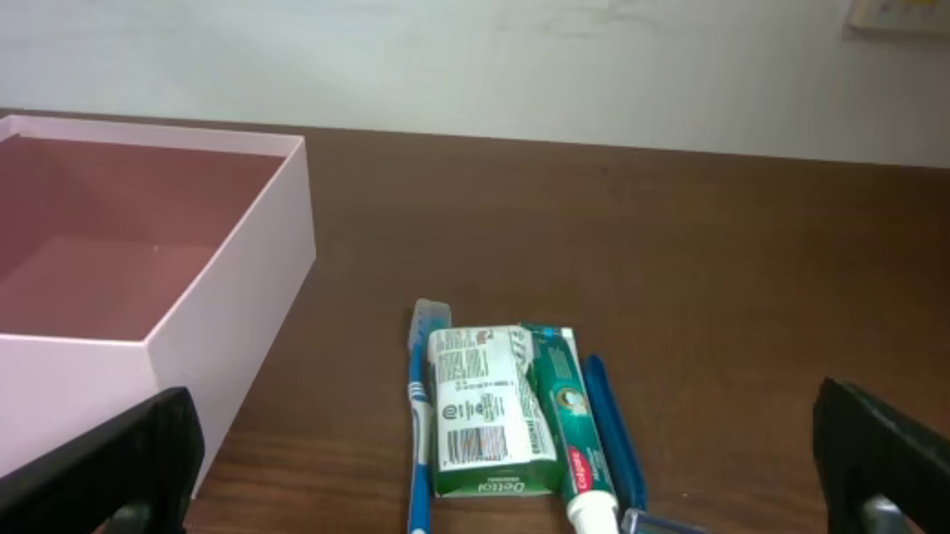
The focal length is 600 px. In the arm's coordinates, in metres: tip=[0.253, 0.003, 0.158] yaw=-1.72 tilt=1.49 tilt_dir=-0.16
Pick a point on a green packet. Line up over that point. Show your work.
Green packet: at (494, 454)
Where the gripper would land: below the picture
Error right in the picture ≈ 0.011 m
Error up in the picture ≈ 0.103 m
Picture right, in the arm's axes = (cos(yaw), sin(yaw)) = (cos(-1.72), sin(-1.72)) = (-0.149, -0.989)
Picture up, in the arm's axes = (-sin(yaw), cos(yaw)) = (0.989, -0.149)
Move = error right × picture right + error up × picture up = 0.011 × (-0.149, -0.989) + 0.103 × (0.989, -0.149) = (0.100, -0.026) m
New position = tip + move = (0.253, 0.003) + (0.100, -0.026) = (0.353, -0.023) m
Distance to move = √(0.100² + (-0.026)²) = 0.103 m
Lined up already (within 0.02 m)? 0.103 ≥ 0.02, so no
